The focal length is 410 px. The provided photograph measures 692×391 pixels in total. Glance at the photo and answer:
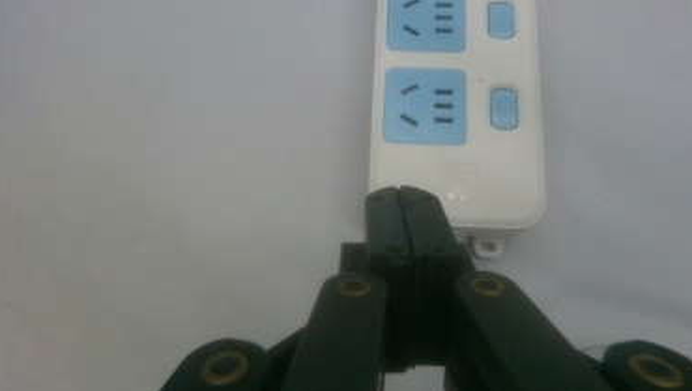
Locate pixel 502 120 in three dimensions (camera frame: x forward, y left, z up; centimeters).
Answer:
(16.6, -6.5, 3.1)

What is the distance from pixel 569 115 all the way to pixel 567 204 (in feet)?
0.148

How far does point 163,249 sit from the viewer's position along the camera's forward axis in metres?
0.194

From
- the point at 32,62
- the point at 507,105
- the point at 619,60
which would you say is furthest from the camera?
the point at 32,62

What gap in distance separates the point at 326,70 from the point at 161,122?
0.286 feet

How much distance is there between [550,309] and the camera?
17.6 centimetres

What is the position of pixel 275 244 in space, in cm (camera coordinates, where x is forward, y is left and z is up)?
(19.1, 3.2, -2.3)

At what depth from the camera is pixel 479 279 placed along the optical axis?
75 mm

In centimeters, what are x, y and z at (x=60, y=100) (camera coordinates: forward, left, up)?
(21.4, 14.7, 4.9)

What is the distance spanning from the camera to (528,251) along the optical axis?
18.2 cm

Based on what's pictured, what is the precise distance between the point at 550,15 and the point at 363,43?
98 millimetres

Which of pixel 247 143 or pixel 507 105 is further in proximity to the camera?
pixel 247 143

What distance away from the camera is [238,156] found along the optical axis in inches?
7.91

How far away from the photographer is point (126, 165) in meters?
0.204

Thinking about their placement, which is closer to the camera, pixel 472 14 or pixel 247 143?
pixel 472 14

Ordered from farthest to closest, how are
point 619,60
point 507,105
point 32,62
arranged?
point 32,62
point 619,60
point 507,105

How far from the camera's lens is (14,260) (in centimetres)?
19.8

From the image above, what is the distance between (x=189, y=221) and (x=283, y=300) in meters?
0.059

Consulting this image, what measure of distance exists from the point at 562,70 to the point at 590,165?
51 millimetres

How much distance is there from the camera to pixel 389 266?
82mm

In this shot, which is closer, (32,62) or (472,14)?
(472,14)

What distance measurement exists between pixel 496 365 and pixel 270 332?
14.3 cm

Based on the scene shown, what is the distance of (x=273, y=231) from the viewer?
19.2cm
